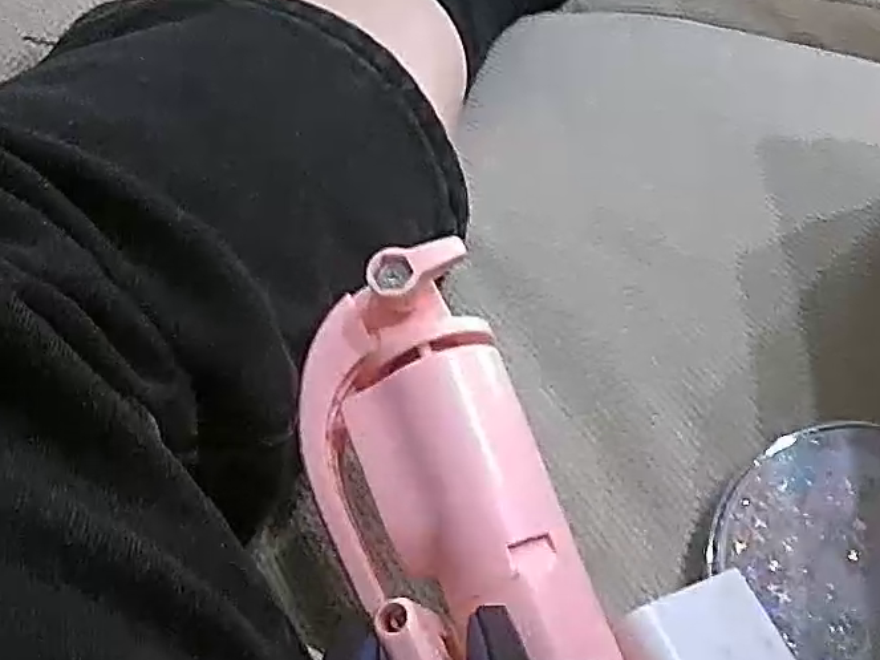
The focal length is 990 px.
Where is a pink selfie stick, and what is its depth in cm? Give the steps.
Location: (409, 388)
Opposite edges: (332, 539), (540, 458)
Apparent span = sqrt((540 - 332)^2 + (539 - 458)^2) = 223 px
True span ≈ 4.1 cm
Distance = focal length * true span / apparent span = 990 * 4.1 / 223 = 18.2 cm
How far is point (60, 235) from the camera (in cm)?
16.0
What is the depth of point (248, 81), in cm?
21.7
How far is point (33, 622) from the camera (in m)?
0.118
